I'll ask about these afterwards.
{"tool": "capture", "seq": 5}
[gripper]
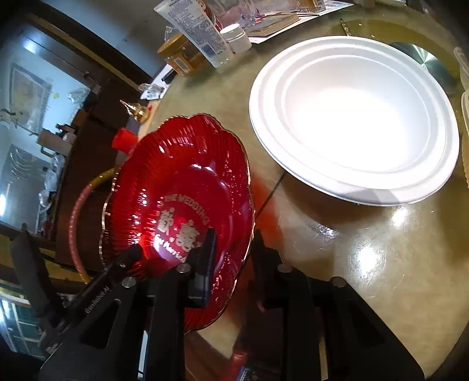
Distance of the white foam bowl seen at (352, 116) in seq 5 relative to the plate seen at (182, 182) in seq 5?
17.6cm

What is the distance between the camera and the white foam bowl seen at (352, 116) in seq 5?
11.2cm

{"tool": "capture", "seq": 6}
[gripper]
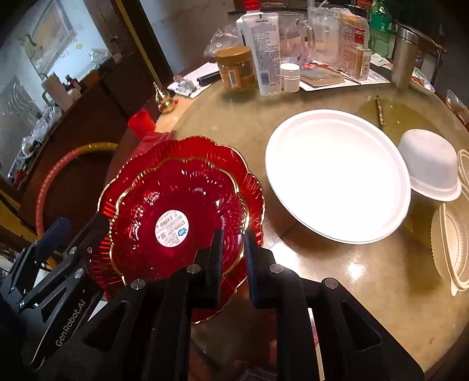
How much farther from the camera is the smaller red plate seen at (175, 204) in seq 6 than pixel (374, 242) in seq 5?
9.0cm

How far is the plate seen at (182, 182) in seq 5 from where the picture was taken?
19.0cm

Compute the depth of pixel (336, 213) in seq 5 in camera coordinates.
14.0cm

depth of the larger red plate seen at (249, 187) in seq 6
15.7cm

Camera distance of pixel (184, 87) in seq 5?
33.4cm

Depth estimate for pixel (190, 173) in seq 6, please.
20.4cm

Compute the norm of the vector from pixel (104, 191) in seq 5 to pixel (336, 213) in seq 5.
107.7cm

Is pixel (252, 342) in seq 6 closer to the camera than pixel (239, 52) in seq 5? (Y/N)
Y

